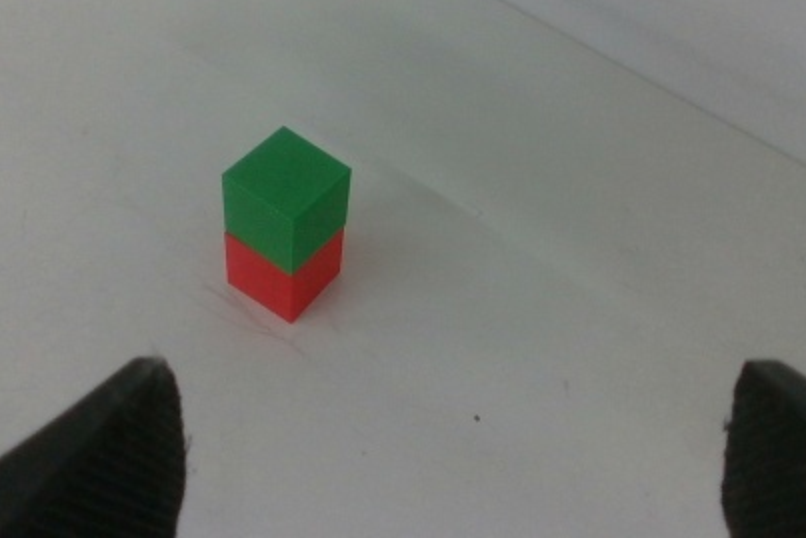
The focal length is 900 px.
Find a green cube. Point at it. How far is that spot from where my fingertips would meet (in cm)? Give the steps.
Where the fingertips would meet: at (462, 417), depth ~ 11.9 cm
Green cube: at (285, 187), depth ~ 47.5 cm
Forward = object depth - fingertip depth = 47.5 - 11.9 = 35.6 cm
Right of the fingertips ~ -7.4 cm
Down from the fingertips ~ -2.6 cm
Straight-line distance = sqrt(forward**2 + right**2 + down**2) = sqrt(35.6**2 + (-7.4)**2 + (-2.6)**2) = 36.5 cm
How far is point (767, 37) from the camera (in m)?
0.663
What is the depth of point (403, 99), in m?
0.660
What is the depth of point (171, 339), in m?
0.521
